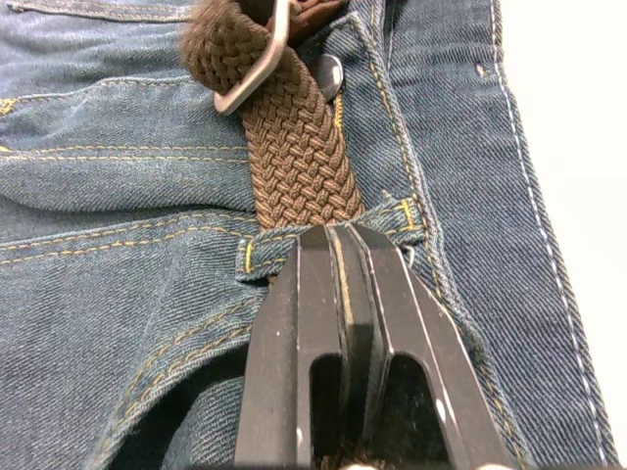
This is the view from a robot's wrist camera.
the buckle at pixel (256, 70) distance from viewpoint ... 116 mm.
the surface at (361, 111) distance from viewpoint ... 120 mm.
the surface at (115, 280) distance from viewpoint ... 119 mm.
